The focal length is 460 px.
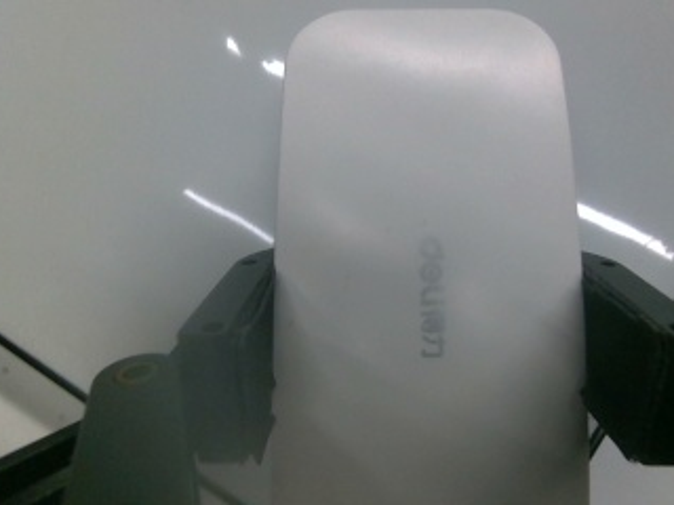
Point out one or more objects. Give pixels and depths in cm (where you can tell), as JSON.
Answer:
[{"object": "eraser", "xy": [424, 261], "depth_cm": 8.6}, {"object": "board", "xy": [93, 127]}]

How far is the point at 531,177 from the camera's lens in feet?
0.286

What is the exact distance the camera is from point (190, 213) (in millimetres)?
148

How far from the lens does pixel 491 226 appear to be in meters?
0.086

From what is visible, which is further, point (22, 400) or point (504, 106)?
point (22, 400)

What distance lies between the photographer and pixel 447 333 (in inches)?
3.28

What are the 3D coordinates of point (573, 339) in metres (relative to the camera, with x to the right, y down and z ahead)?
(0.045, 0.017, 0.082)

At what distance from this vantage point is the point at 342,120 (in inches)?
3.65

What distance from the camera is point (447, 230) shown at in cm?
8.6

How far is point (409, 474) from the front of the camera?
0.081 meters

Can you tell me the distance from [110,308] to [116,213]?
0.030 meters

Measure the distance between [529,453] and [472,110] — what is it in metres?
0.067

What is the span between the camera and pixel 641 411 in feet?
0.221

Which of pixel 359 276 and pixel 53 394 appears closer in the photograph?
pixel 359 276

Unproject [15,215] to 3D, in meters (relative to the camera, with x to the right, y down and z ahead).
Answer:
(-0.104, -0.012, 0.158)
